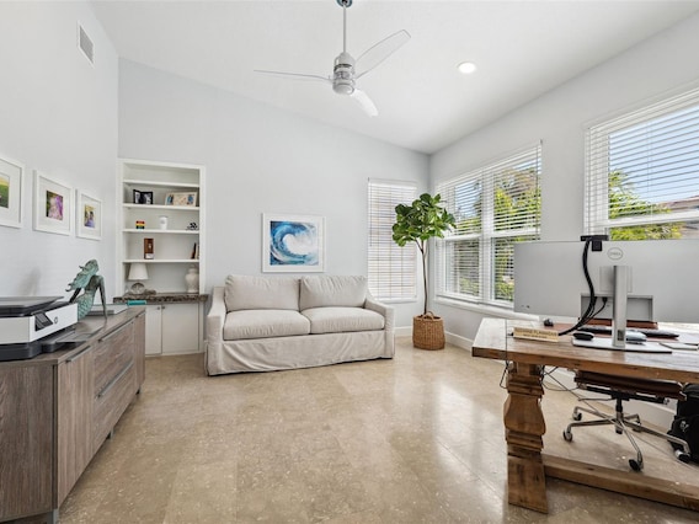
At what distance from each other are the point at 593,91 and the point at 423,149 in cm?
248

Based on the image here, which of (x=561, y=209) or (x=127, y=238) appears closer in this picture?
(x=561, y=209)

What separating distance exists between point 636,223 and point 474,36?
1977 mm

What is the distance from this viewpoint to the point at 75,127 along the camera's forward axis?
278 cm

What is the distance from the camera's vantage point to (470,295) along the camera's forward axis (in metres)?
4.40

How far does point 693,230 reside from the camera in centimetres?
223

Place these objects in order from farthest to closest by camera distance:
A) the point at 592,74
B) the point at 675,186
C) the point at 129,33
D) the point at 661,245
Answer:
the point at 129,33, the point at 592,74, the point at 675,186, the point at 661,245

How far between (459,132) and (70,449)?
4724mm

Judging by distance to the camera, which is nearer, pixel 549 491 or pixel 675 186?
pixel 549 491

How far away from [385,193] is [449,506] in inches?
165

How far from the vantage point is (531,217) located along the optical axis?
11.4ft

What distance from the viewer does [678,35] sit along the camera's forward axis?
2238mm

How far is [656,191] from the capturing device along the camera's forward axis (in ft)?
7.90

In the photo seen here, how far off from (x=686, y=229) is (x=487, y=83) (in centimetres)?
206

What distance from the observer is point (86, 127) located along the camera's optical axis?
9.87ft

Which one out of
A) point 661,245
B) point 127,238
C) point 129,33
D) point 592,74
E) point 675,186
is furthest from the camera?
point 127,238

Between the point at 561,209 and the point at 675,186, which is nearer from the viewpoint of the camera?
the point at 675,186

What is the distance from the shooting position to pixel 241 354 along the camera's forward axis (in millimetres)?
3361

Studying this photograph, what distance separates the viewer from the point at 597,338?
1797 mm

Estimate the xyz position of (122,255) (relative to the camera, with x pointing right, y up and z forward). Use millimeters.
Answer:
(-2691, 80, 3855)

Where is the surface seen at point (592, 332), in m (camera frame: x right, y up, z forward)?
(1.50, -0.44, 1.97)

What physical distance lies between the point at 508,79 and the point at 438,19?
1.04 m

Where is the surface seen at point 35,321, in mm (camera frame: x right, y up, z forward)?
(-1356, -258, 1405)
